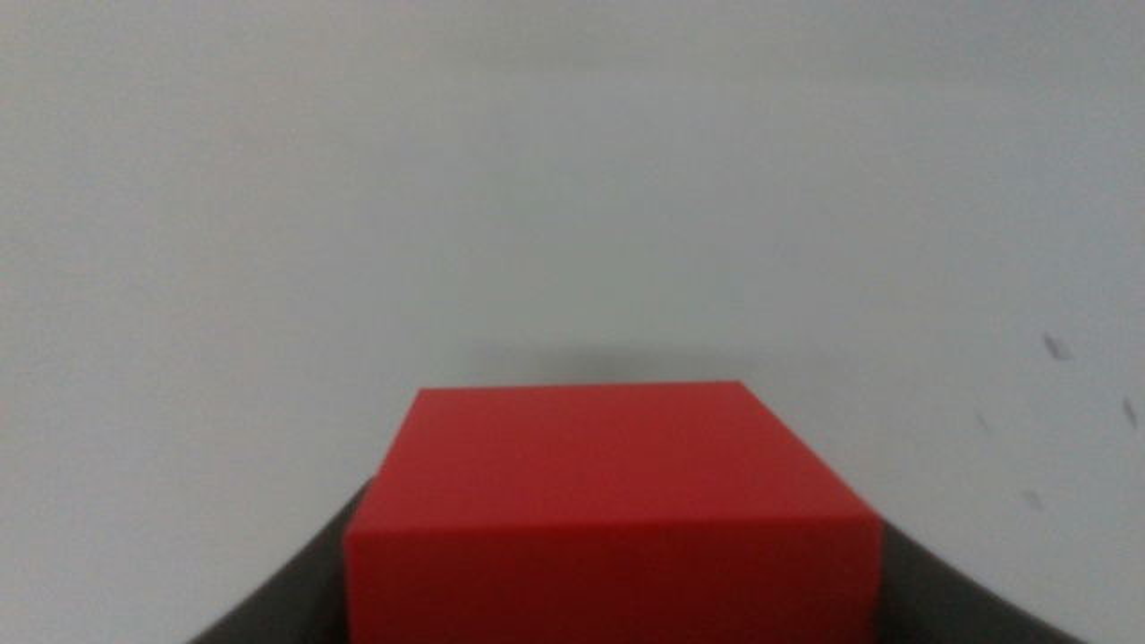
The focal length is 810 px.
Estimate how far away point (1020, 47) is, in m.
0.254
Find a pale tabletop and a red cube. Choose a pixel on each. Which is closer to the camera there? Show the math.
Pale tabletop: at (539, 215), depth ≈ 24.7 cm
Red cube: at (612, 510), depth ≈ 9.1 cm
Compare the depths: 9.1 < 24.7
Closer: red cube
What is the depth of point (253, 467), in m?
0.245
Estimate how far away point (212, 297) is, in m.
0.242
